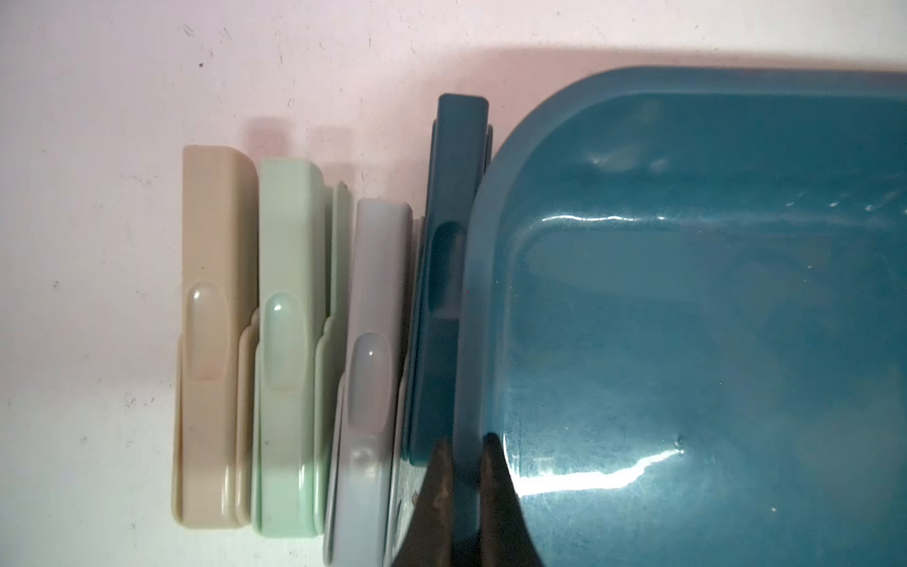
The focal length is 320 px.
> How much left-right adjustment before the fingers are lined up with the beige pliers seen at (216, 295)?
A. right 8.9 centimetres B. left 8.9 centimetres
B. left 8.9 centimetres
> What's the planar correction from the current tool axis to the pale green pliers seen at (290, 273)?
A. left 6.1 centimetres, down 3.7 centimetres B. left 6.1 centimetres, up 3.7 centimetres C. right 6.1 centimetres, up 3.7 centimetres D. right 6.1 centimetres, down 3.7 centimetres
B. left 6.1 centimetres, up 3.7 centimetres
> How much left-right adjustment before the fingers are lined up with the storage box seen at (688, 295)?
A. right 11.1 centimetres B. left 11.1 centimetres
A. right 11.1 centimetres
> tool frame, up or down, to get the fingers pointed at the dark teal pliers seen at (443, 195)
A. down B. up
B. up
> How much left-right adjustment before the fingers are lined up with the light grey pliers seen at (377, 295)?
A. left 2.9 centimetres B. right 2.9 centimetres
A. left 2.9 centimetres
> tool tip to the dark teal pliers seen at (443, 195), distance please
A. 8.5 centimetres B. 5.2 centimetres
A. 8.5 centimetres
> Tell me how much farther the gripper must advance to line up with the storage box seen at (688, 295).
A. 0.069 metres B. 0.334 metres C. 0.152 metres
A. 0.069 metres
